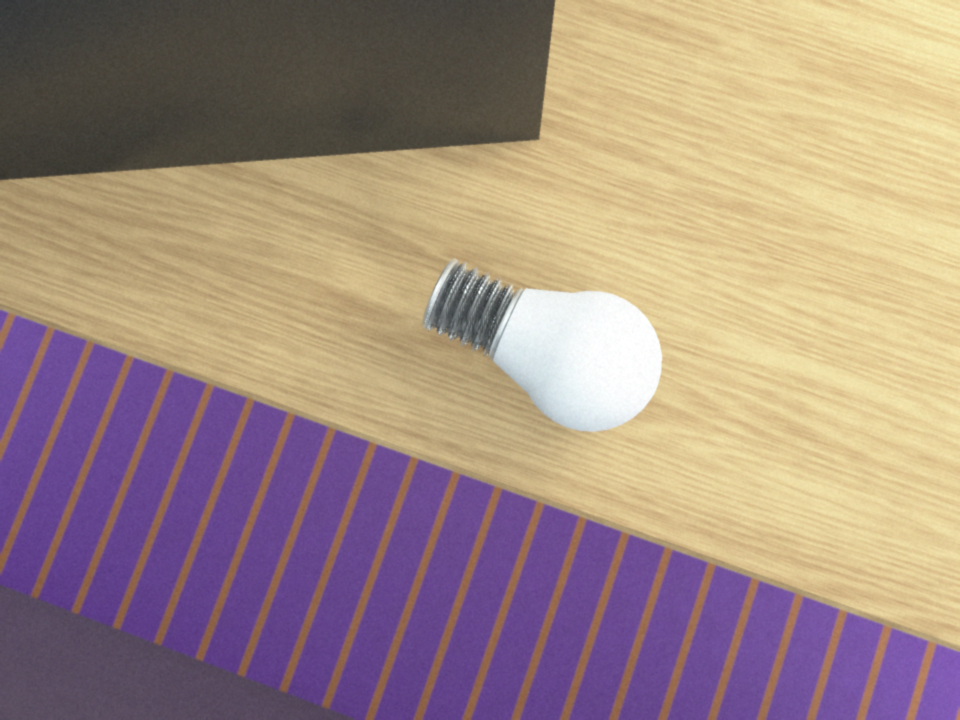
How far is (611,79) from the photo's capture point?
32.1 centimetres

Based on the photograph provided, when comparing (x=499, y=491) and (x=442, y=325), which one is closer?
(x=442, y=325)

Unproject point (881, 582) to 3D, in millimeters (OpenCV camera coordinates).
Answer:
(135, 75, 298)

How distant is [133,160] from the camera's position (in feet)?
1.02

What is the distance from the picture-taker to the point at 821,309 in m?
0.31

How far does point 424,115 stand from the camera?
290 mm

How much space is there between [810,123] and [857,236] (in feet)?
0.14

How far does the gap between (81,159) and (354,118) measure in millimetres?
100

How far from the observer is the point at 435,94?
0.899 feet

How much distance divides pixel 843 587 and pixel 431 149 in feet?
0.69

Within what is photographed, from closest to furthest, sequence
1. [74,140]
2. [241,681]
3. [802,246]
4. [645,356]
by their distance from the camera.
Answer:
[645,356] → [74,140] → [802,246] → [241,681]

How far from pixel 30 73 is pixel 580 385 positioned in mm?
178

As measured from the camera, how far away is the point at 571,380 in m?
0.27

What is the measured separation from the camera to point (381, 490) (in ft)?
3.63

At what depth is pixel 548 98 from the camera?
321 mm

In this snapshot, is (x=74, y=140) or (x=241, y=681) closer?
(x=74, y=140)

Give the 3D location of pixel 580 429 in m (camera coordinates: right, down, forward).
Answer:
(0.032, 0.022, 0.281)
